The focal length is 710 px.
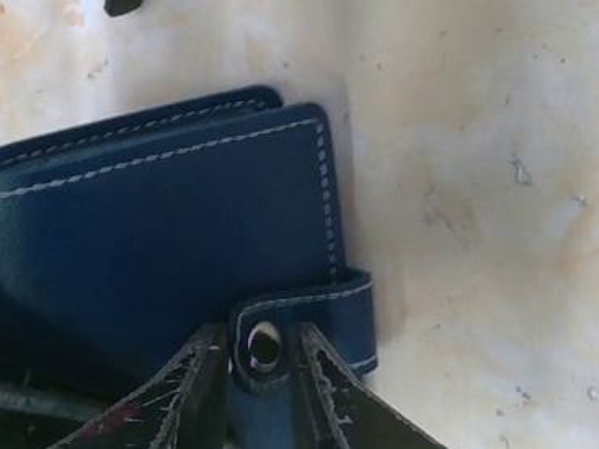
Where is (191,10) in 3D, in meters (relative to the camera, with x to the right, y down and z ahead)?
(-0.026, -0.051, 0.169)

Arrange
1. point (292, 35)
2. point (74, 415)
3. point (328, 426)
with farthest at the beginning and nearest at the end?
point (292, 35) > point (74, 415) > point (328, 426)

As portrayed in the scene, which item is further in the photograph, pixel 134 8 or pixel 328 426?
pixel 134 8

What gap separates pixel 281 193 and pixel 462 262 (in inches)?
1.60

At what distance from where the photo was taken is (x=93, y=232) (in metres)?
0.129

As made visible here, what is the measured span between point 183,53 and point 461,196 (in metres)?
0.076

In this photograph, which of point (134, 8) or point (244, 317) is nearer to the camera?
point (244, 317)

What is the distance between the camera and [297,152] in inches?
5.61

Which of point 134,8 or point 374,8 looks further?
point 134,8

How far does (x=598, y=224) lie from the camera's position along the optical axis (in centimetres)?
13.4

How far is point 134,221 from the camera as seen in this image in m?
0.131

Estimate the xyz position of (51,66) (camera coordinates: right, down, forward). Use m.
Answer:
(-0.070, -0.045, 0.198)

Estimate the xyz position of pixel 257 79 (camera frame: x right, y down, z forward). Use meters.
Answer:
(-0.010, -0.033, 0.164)

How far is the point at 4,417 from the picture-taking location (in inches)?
4.84

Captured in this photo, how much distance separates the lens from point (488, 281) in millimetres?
147

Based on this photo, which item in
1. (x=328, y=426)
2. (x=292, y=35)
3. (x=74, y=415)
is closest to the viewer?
(x=328, y=426)

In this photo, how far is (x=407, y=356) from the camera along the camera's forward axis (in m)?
0.161

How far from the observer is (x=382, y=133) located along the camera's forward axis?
15.1cm

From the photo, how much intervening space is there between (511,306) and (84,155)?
0.089 metres

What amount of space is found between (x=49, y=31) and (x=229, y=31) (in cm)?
6.1

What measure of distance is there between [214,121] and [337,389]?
62 millimetres

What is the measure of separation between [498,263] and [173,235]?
66mm

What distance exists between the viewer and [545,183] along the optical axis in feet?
0.449
